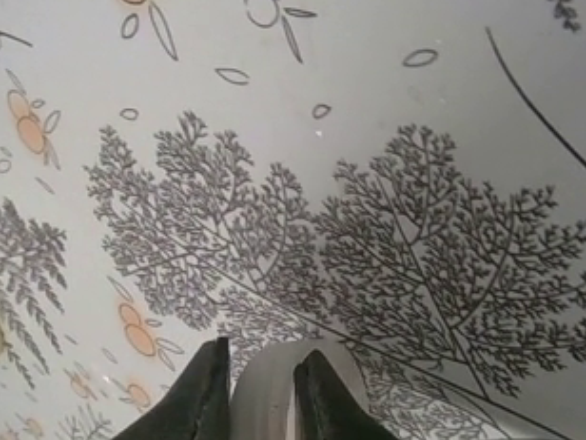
Along the camera's viewing axis, the white cap located at 267,406 is one hundred thirty-eight millimetres out.
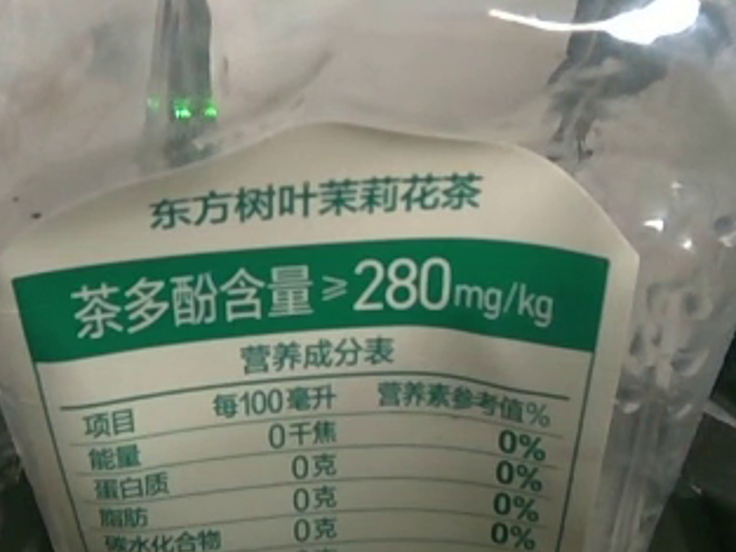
Along the camera's viewing axis, the white-and-green label located at 316,433 is seventy-two millimetres out.
